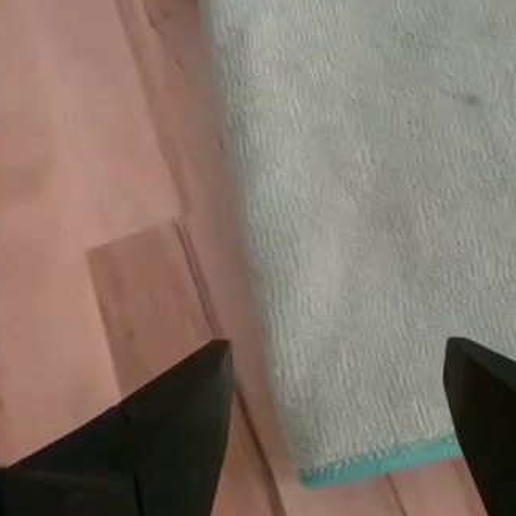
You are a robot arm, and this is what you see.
how far is the hand from the light green towel at (515,142) at the finger tips
No need to be exact.
111 millimetres.
